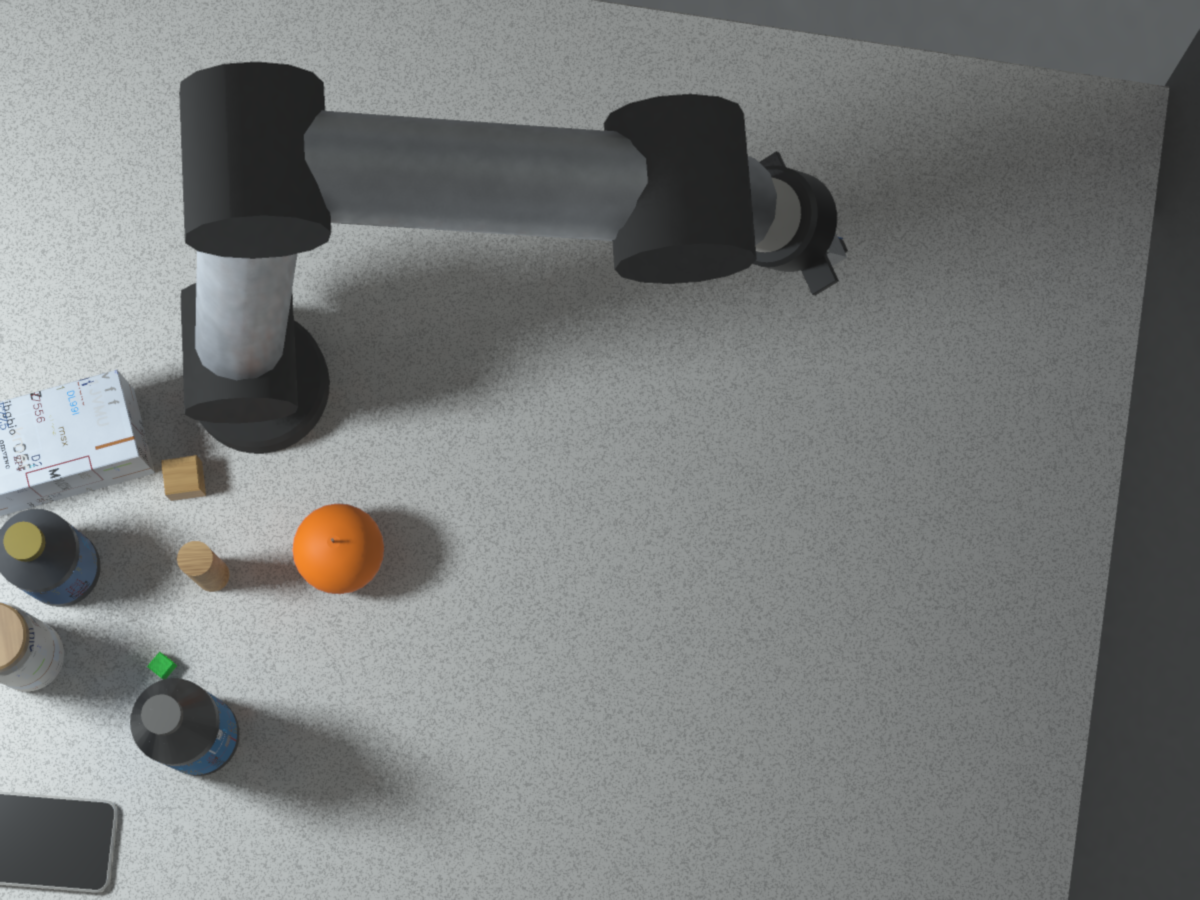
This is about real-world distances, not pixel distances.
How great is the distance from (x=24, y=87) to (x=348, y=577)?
0.538m

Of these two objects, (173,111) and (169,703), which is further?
(173,111)

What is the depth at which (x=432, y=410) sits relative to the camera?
6.968 ft

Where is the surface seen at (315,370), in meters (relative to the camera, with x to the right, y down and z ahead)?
(-0.239, -0.067, 2.096)

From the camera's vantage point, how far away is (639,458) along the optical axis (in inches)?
83.21

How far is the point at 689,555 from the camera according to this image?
6.878ft

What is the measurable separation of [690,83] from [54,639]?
723mm

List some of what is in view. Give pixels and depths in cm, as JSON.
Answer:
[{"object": "cube", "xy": [162, 665], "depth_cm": 206.5}]

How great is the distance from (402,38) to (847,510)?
1.870ft

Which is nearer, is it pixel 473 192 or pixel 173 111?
pixel 473 192

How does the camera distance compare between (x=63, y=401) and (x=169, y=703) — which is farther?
(x=63, y=401)

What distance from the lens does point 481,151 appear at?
1.546 meters

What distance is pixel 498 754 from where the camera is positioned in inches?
81.26

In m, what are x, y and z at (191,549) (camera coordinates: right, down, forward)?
(-0.330, 0.080, 2.012)

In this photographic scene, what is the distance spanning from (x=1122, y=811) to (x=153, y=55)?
3.444 ft

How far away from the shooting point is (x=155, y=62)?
2.190m

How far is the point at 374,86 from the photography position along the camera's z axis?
2.183m

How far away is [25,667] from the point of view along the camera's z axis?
198.1 centimetres
